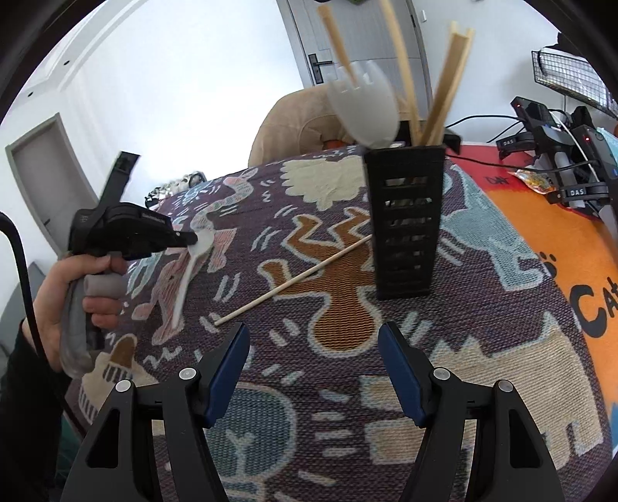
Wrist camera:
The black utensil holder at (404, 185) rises 4.6 inches from the table.
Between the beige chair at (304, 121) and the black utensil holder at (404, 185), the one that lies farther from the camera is the beige chair.
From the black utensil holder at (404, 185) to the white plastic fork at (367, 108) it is 1.9 inches.
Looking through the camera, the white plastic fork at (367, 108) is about 3.4 inches away.
